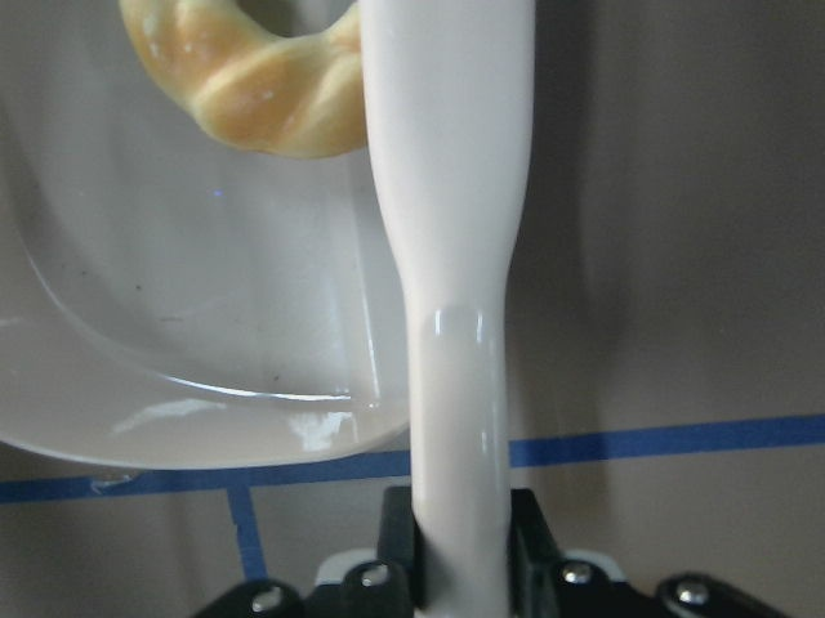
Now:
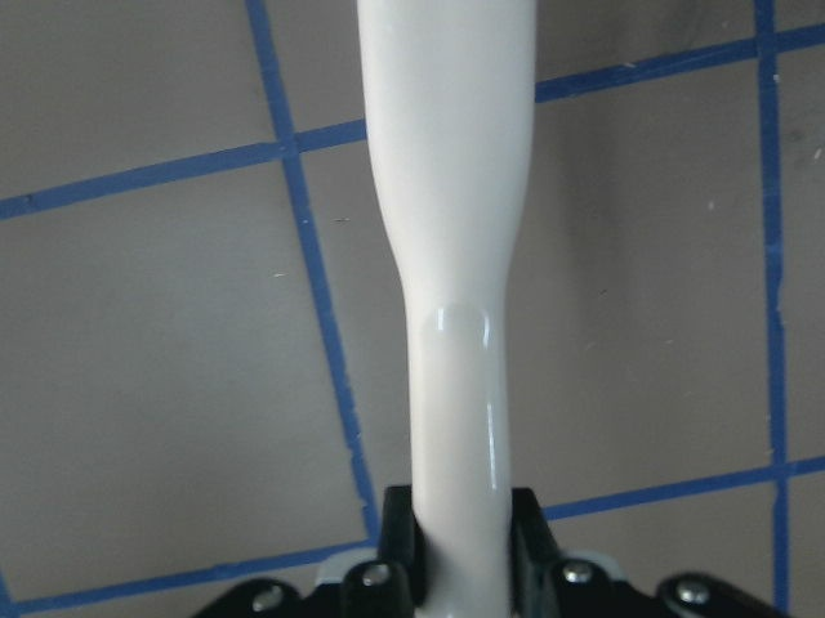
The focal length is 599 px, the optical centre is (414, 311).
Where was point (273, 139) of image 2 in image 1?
out of view
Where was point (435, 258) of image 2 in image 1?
moved
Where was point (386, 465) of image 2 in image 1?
out of view
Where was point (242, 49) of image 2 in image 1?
out of view
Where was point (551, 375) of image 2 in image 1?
out of view
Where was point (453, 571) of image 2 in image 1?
moved
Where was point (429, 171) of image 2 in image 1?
moved
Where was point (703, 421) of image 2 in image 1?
out of view
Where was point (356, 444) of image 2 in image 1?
out of view
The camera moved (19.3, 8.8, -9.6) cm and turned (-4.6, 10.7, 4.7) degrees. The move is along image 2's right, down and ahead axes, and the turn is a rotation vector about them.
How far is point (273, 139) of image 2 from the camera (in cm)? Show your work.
Same point in image 1: out of view, so can't triangulate
Estimated depth ≈ 30.4 cm
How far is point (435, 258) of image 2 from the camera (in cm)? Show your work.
Same point in image 1: it moved, so can't triangulate
Estimated depth ≈ 14.0 cm
